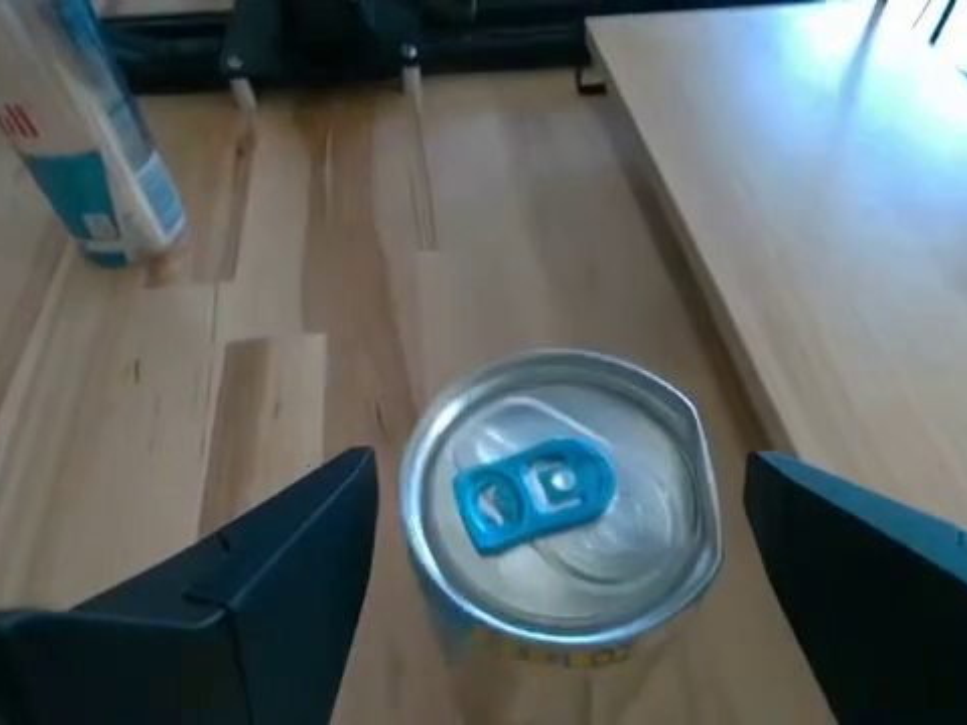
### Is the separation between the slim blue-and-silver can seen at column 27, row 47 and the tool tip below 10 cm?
No.

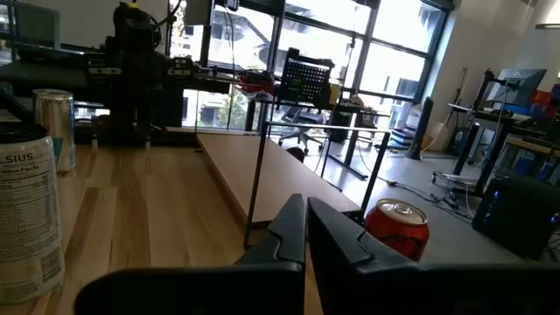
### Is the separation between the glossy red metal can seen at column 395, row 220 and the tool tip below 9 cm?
No.

